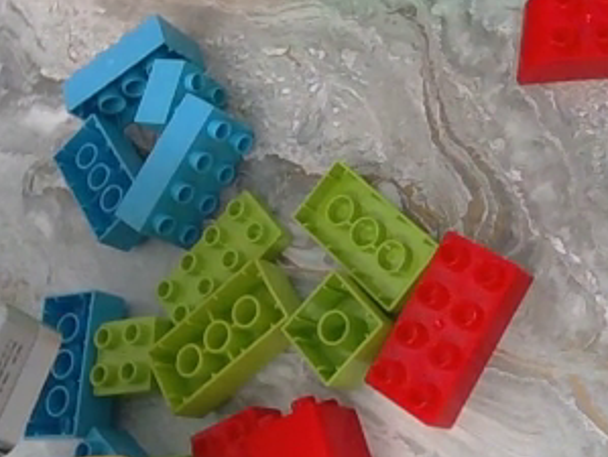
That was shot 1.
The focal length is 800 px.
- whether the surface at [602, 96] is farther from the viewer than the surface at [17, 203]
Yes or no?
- No.
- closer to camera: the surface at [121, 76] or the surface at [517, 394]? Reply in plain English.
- Pretty sure it's the surface at [517, 394].
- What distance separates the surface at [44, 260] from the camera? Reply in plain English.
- 43.1 centimeters, roughly.
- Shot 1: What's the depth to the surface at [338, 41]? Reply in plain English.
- About 36.8 centimeters from the camera.
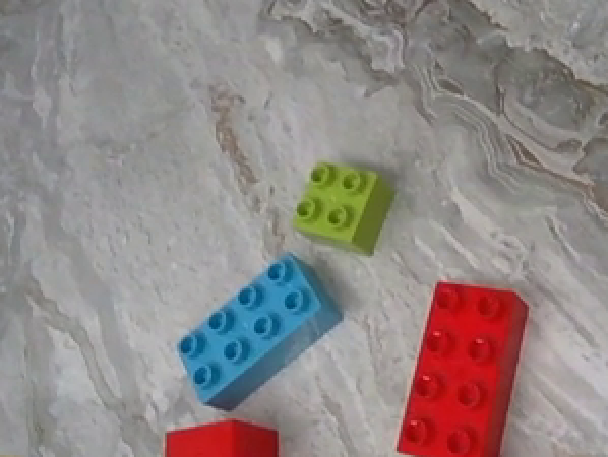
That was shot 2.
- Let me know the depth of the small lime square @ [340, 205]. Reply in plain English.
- 33.4 centimeters from the camera.
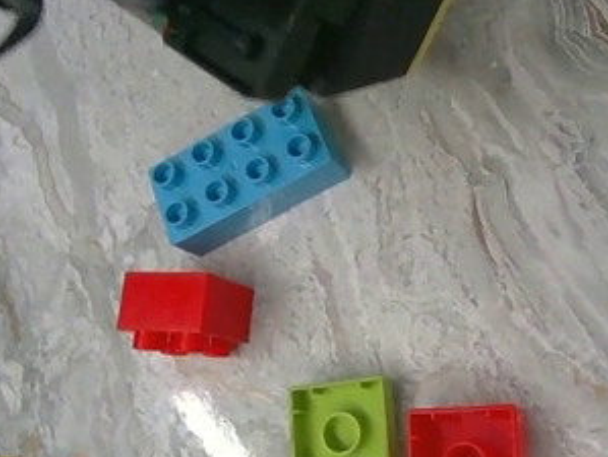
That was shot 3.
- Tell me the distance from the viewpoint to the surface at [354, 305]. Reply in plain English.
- Depth: 26.9 centimeters.
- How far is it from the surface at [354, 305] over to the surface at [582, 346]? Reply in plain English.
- Approximately 7.6 centimeters.
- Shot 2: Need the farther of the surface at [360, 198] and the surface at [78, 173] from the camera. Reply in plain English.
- My answer is the surface at [78, 173].
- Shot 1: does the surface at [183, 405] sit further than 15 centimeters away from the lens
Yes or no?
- Yes.
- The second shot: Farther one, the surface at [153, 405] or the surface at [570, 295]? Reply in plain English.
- Looks like the surface at [153, 405].
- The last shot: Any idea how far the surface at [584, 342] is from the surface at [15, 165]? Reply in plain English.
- They're about 23.8 centimeters apart.
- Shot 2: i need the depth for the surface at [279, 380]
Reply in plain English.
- Close to 33.9 centimeters.
